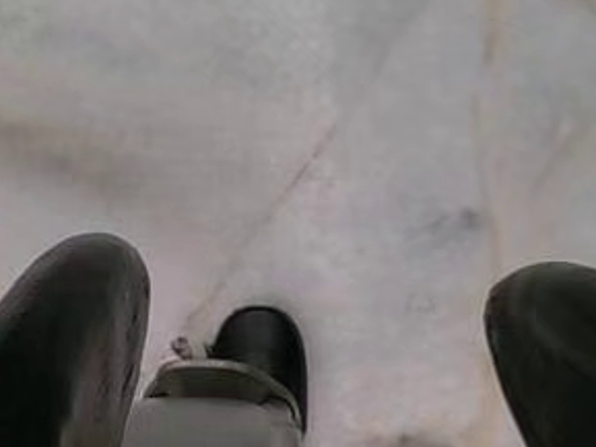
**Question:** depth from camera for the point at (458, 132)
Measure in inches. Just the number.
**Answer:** 24.7

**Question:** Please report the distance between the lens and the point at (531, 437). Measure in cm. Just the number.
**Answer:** 9.6

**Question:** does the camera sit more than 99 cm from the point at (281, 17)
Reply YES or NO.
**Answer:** NO

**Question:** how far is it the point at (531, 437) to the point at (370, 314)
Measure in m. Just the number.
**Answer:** 0.530

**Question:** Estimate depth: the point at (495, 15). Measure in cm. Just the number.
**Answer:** 63.0

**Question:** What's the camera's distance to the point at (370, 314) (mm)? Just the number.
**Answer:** 624

